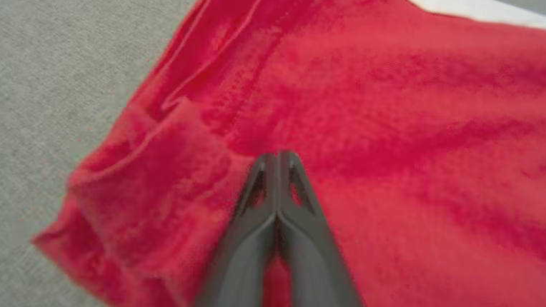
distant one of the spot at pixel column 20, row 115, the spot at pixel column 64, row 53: spot at pixel column 64, row 53
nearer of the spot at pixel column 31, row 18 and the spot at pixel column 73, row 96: spot at pixel column 73, row 96
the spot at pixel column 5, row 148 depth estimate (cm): 14.7
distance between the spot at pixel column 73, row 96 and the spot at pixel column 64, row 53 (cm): 3.7
